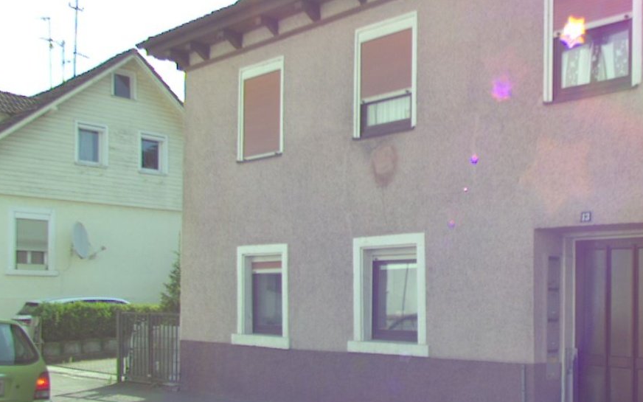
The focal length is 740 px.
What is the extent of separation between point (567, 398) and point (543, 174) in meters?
2.38

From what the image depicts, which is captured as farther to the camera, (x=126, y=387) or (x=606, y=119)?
(x=126, y=387)

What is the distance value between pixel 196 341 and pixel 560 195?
22.7 ft

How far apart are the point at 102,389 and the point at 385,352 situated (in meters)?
6.44

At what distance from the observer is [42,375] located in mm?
7447

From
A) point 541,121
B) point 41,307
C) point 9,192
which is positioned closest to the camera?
point 541,121

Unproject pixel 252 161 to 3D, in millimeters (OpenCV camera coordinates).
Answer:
(-995, -543, 11347)

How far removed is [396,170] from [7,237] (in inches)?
607

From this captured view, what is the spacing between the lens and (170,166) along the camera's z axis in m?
24.6

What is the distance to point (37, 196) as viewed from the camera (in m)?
21.9

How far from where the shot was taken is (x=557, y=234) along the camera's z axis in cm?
776

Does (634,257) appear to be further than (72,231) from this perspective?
No

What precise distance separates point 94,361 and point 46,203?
5800mm

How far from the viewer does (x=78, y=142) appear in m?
22.9

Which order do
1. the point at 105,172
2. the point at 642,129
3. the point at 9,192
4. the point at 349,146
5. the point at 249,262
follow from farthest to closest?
the point at 105,172, the point at 9,192, the point at 249,262, the point at 349,146, the point at 642,129

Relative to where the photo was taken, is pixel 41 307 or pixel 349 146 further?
pixel 41 307

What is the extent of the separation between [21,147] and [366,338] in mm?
15421

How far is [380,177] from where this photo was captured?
9.33m

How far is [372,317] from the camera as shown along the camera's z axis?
9.46m

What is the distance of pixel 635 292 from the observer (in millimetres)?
8767

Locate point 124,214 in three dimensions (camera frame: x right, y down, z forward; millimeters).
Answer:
(-5908, 454, 23543)

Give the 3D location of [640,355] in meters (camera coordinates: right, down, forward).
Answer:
(3.33, 1.55, 7.22)

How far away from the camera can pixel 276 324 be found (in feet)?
37.6
